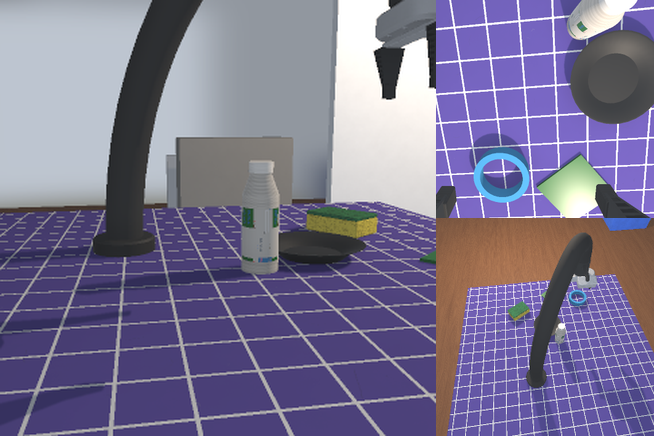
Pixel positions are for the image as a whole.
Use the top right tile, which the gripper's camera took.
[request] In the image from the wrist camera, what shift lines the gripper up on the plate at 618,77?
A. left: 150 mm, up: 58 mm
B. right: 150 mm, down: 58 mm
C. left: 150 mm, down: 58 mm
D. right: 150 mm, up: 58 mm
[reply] D
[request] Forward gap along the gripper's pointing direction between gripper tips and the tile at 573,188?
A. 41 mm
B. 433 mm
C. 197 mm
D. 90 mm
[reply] C
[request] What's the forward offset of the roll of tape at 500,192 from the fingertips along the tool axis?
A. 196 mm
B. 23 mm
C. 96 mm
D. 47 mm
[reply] A
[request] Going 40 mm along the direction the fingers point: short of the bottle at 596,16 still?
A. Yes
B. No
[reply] A
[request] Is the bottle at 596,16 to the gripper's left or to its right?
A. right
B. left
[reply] A
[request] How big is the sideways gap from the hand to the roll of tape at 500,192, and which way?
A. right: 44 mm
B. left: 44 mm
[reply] B
